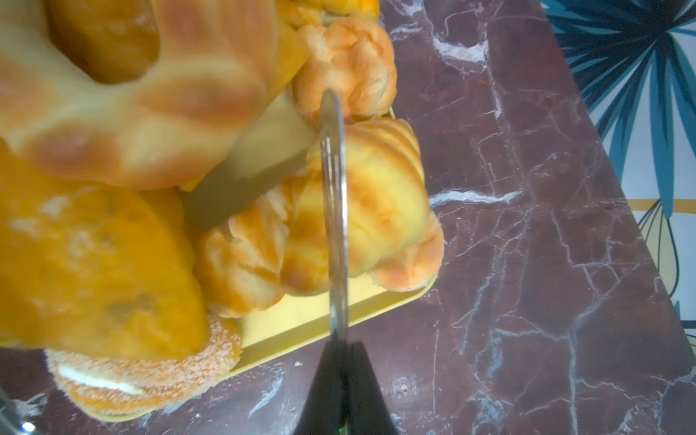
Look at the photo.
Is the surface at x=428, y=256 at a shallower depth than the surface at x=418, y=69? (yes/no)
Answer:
yes
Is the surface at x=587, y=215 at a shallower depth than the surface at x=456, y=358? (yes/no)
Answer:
no
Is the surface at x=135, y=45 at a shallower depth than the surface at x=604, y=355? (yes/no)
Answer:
yes
